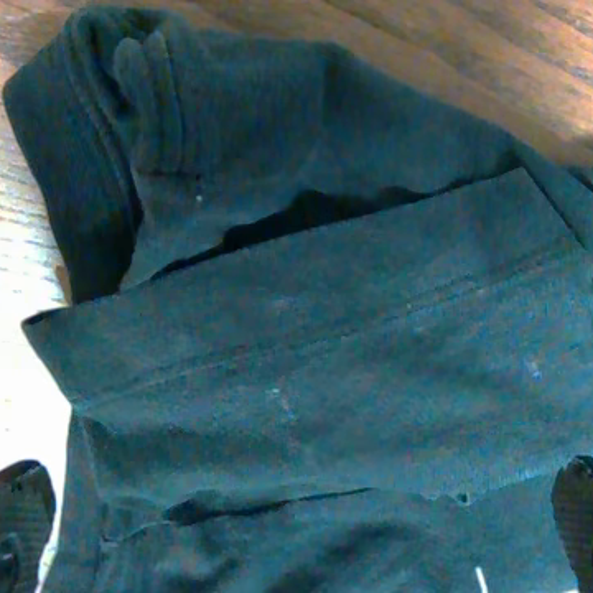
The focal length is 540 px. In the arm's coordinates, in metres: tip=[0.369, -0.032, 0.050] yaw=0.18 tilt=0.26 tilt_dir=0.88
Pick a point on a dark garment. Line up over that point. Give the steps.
Dark garment: pixel (397, 313)
Spot straight below the gripper: (272, 396)
Error right in the image ~ 0.031 m
Error up in the image ~ 0.019 m
Image right, in the arm's axes = (cos(yaw), sin(yaw)) = (cos(0.18), sin(0.18)) = (0.984, 0.179)
Image up, in the arm's axes = (-sin(yaw), cos(yaw)) = (-0.179, 0.984)
Move = error right * image right + error up * image up = 0.031 * (0.984, 0.179) + 0.019 * (-0.179, 0.984) = (0.027, 0.024) m
New position = tip + move = (0.369, -0.032) + (0.027, 0.024) = (0.396, -0.008) m
Length of the move = sqrt(0.027**2 + 0.024**2) = 0.036 m
Lined up to begin with (within 0.02 m)? 0.036 >= 0.02, so no
